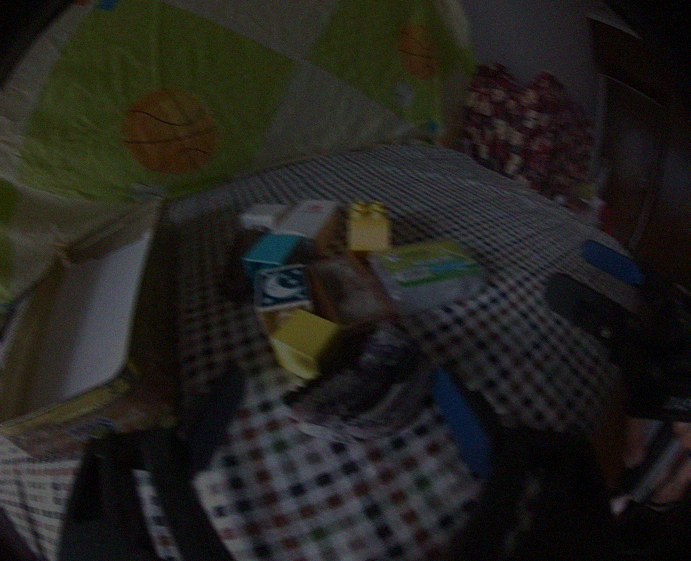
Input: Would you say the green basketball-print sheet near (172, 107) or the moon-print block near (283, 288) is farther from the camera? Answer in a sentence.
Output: The green basketball-print sheet is further away.
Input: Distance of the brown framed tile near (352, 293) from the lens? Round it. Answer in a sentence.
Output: The brown framed tile near (352, 293) sits about 0.17 meters away.
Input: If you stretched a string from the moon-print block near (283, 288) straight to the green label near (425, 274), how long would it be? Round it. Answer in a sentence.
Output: They're about 0.09 meters apart.
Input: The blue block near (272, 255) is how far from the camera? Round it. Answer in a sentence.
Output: The blue block near (272, 255) sits about 0.18 meters away.
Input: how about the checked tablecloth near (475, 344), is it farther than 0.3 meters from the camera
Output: No
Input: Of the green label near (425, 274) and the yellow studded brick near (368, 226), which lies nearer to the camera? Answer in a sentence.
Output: The closer one is the green label.
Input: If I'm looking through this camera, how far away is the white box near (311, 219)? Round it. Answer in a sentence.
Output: I'd estimate 0.23 meters.
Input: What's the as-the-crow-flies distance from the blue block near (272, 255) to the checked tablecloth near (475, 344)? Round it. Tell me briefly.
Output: 0.15 meters
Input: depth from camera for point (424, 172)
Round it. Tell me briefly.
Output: About 0.40 meters from the camera.
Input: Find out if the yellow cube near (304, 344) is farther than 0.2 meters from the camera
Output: No
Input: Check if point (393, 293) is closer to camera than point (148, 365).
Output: No
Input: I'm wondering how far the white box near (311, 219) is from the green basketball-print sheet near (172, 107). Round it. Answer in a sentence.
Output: The distance is about 0.32 meters.
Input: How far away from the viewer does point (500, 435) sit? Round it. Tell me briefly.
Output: Close to 0.06 meters.
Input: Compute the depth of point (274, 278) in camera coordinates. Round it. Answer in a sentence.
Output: That's 0.16 meters.
